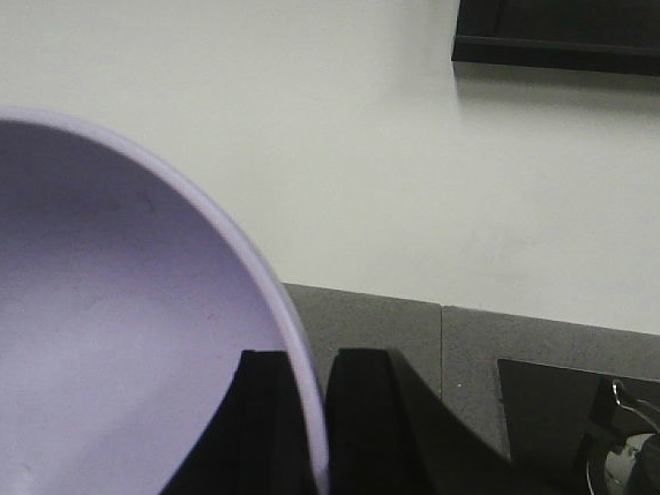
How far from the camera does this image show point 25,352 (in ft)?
0.516

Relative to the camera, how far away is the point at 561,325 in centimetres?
70.9

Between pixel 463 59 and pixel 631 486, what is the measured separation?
39.6 cm

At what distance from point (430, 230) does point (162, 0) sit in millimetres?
408

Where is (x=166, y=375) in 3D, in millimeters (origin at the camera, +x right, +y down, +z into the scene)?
(-44, 35, 155)

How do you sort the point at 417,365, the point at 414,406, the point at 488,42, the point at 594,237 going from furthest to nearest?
1. the point at 594,237
2. the point at 417,365
3. the point at 488,42
4. the point at 414,406

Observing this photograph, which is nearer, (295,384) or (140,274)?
(295,384)

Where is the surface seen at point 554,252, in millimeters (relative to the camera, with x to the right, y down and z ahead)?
(264, 5, 683)

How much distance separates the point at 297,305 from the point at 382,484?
64.5cm

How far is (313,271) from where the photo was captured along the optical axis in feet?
2.474

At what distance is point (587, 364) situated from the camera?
0.643m

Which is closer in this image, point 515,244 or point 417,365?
point 417,365

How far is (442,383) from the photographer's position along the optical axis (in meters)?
0.597

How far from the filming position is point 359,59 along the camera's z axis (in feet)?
2.068

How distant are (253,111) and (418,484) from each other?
2.100 ft

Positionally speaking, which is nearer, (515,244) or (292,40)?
(292,40)

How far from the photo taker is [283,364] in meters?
0.105

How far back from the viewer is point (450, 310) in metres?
0.726

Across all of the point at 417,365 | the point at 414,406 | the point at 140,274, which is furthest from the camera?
the point at 417,365

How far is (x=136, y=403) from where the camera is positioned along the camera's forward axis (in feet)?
0.514

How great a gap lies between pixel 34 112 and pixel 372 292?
2.148ft

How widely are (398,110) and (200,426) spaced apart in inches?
21.47

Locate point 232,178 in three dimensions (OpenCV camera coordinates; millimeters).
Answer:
(-122, -87, 718)
